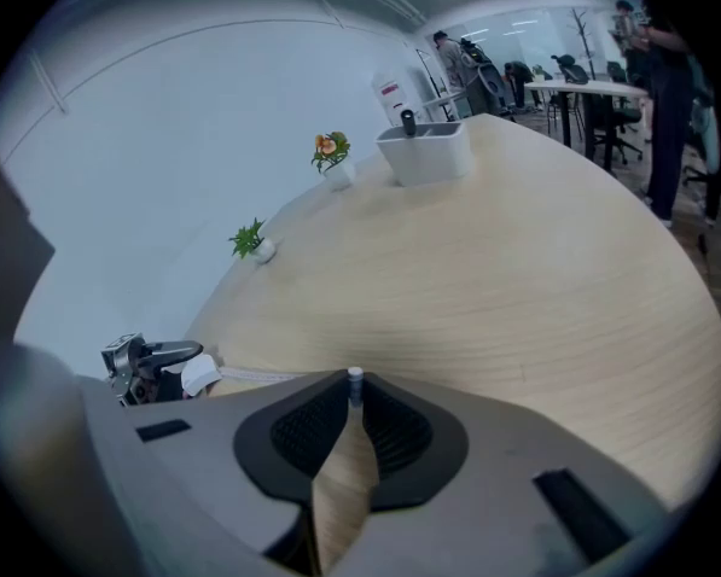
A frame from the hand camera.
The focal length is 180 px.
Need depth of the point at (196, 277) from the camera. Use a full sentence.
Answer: Seen from the camera, the point at (196, 277) lies at a depth of 68.4 cm.
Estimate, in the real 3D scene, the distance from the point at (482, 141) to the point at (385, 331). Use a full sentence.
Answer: In the real scene, the point at (482, 141) and the point at (385, 331) are separated by 40.8 cm, point to point.
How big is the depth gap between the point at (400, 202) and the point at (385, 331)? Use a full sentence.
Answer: Seen from the camera, the point at (400, 202) lies further off than the point at (385, 331) by about 11.4 cm.
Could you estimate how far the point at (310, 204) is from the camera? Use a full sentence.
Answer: Relative to the camera, the point at (310, 204) sits at a depth of 55.0 cm.
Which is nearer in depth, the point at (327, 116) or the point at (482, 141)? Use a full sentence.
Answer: Of the point at (482, 141) and the point at (327, 116), the one nearer the lens is the point at (482, 141).
